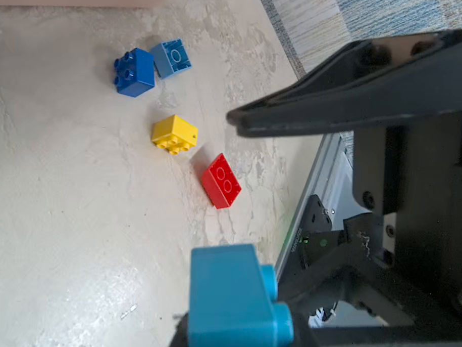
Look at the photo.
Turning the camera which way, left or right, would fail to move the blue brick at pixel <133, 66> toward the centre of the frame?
right

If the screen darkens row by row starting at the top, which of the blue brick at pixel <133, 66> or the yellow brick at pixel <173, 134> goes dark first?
the blue brick

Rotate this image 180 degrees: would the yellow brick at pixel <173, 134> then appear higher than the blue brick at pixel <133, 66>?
yes

